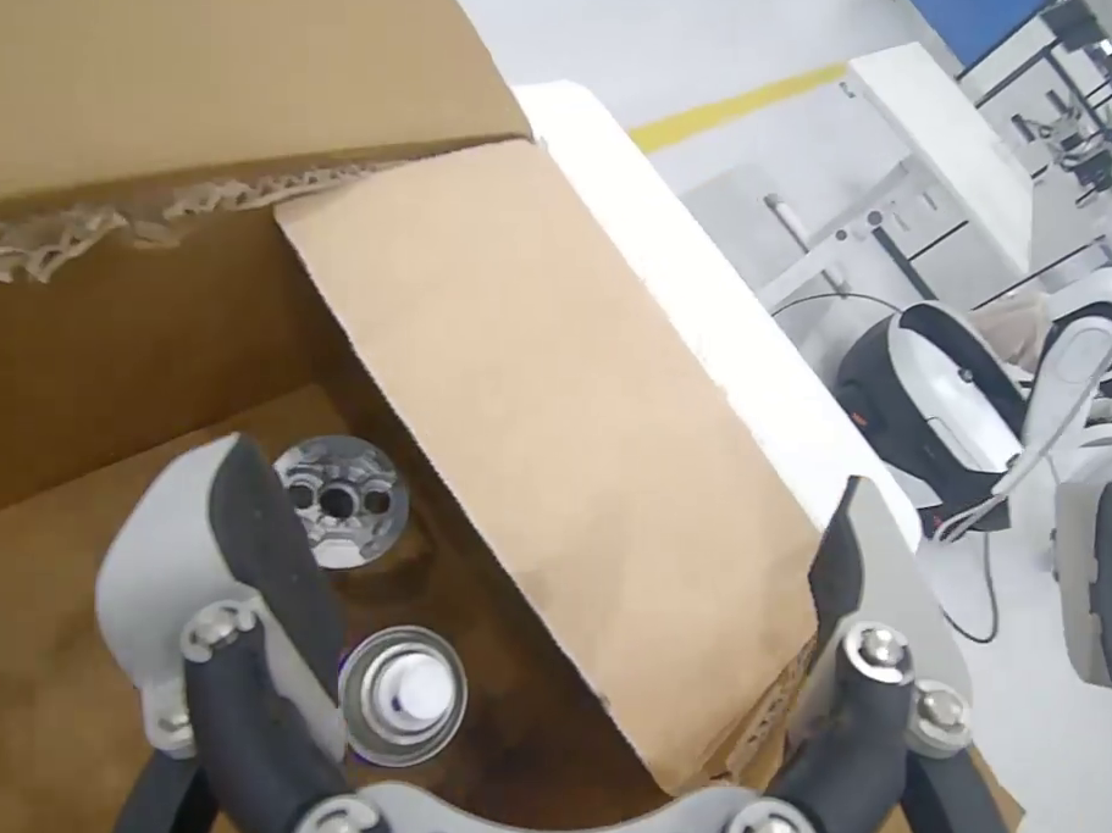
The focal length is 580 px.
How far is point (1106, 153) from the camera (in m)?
1.04
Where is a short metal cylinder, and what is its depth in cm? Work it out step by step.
Location: (404, 681)
Endpoints: (391, 627), (417, 764)
Span in pixels = √((417 - 391)² + (764 - 627)²) = 139 px
Actual span ≈ 4.3 cm
Distance from the camera = focal length · actual span / span in pixels = 580 · 4.3 / 139 = 17.9 cm
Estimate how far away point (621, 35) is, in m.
2.18
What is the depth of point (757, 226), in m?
2.13
